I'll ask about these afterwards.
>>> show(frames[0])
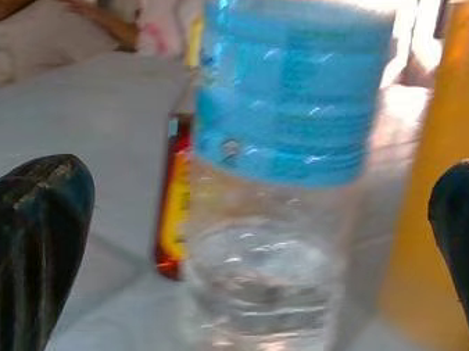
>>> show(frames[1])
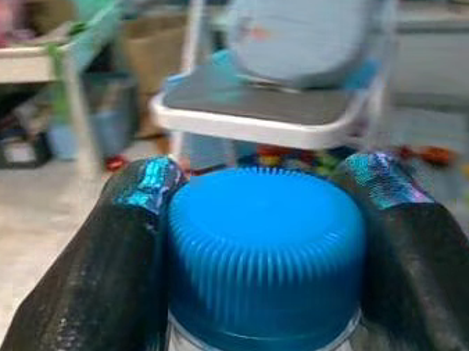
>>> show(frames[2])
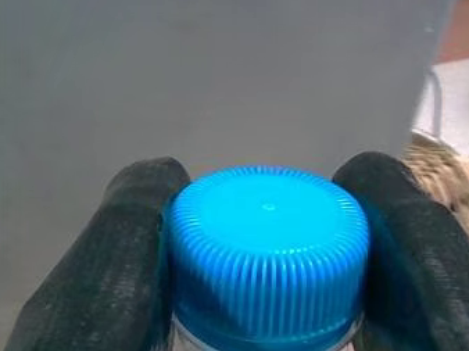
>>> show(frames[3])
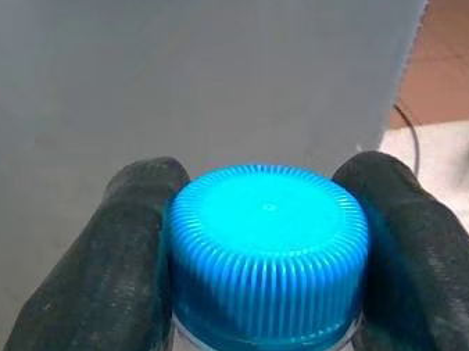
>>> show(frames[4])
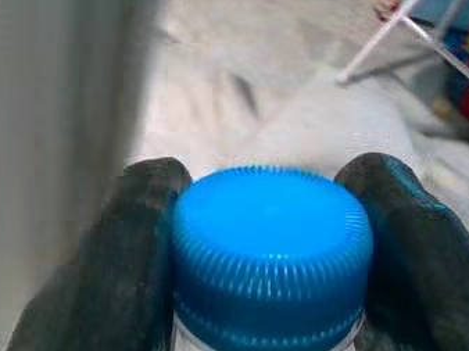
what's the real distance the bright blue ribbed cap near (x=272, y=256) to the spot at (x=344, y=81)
120.8 centimeters
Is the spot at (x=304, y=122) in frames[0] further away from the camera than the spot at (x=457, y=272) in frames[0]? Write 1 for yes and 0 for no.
1
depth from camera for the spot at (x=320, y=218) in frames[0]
20.1 centimeters
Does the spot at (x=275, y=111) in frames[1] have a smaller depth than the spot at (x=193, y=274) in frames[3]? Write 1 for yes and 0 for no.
0
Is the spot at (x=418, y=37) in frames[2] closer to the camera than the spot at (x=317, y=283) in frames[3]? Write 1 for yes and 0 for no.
0
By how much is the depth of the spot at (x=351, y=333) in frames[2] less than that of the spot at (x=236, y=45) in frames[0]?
9.8 centimeters
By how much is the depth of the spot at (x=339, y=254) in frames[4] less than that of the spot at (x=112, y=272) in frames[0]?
22.0 centimeters
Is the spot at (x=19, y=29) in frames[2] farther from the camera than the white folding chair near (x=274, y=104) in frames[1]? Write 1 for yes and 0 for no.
0
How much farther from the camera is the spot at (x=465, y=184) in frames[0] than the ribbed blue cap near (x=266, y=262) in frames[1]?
2.5 centimeters
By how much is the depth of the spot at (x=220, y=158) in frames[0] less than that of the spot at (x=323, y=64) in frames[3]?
10.5 centimeters
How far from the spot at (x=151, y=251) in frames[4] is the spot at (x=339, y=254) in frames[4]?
2.3 centimeters
